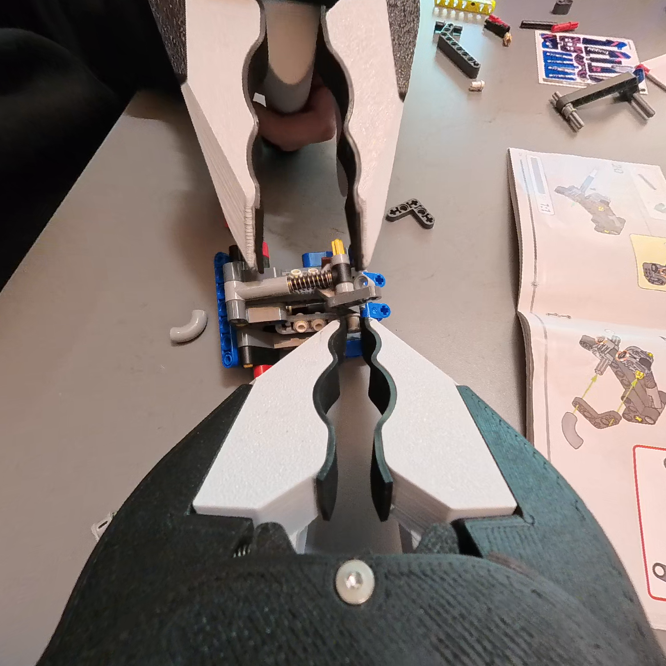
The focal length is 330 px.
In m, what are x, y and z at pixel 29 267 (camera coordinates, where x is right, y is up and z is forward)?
(-0.171, 0.036, 0.204)

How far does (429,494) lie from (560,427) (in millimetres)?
117

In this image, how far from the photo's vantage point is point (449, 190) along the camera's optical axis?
220 mm

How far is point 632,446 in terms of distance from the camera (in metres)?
0.136

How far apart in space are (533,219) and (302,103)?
148 millimetres

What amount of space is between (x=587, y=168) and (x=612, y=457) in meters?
0.194

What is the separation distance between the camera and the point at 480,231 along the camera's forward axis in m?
0.203

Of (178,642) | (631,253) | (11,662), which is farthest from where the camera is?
(631,253)

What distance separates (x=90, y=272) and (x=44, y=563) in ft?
0.473

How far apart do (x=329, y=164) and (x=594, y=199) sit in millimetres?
173

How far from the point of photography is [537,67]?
27.6 centimetres

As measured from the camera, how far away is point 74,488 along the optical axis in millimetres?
149

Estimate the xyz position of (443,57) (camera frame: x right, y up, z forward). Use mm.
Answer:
(96, 231, 287)

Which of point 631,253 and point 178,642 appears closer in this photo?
point 178,642

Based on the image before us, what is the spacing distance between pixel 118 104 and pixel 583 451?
37.5 cm

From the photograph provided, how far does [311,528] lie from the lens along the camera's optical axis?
13.6 cm

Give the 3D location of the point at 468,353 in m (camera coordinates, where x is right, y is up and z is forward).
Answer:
(0.073, -0.012, 0.168)

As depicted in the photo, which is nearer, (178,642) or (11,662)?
(178,642)

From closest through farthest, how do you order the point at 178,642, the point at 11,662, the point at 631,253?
the point at 178,642, the point at 11,662, the point at 631,253

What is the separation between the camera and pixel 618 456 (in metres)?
0.135

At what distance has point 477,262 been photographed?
7.61 inches

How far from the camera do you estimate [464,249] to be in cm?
19.8
